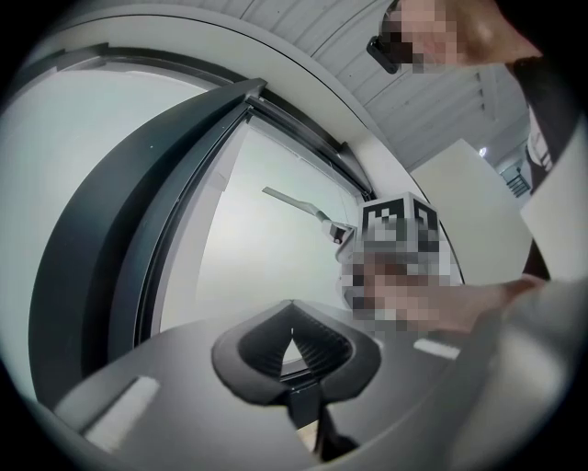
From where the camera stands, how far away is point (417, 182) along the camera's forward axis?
596 millimetres

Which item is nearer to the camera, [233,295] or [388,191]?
[233,295]

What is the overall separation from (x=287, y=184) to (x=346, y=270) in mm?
353

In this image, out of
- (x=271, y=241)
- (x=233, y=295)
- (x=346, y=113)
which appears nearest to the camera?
(x=233, y=295)

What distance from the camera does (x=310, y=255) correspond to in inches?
14.54

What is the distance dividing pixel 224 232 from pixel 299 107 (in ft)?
4.061

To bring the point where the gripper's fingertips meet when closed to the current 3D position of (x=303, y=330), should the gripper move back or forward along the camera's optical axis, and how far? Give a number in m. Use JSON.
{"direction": "back", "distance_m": 0.023}

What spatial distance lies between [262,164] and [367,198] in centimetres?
65.0

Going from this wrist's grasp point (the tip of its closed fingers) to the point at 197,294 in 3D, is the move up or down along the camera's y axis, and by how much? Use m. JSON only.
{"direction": "down", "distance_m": 0.037}

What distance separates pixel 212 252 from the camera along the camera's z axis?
0.220 metres

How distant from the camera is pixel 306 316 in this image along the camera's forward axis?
8.4cm

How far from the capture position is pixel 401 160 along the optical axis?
1.539m

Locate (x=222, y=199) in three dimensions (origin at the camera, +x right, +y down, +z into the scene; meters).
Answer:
(-0.154, -0.079, 0.273)

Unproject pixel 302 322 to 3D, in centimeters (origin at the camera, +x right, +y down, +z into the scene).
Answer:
(0.6, 6.0, 8.7)

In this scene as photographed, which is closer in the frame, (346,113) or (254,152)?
(254,152)

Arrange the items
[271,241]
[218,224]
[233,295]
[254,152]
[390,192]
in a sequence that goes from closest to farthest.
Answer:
[233,295]
[218,224]
[271,241]
[254,152]
[390,192]

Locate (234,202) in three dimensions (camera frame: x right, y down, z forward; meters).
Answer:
(-0.133, -0.073, 0.289)

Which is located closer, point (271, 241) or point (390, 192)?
point (271, 241)

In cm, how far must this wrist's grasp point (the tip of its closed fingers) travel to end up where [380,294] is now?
11.1

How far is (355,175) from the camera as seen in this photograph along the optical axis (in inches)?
26.87

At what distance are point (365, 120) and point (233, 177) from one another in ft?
4.685

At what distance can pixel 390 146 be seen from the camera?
1211mm

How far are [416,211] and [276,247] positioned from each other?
26.2 centimetres

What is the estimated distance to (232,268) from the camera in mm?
231

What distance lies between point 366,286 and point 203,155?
1.048 feet

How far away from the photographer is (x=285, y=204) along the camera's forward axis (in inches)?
15.44

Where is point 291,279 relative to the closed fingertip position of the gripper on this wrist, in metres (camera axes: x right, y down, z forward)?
(-0.014, 0.043, 0.189)
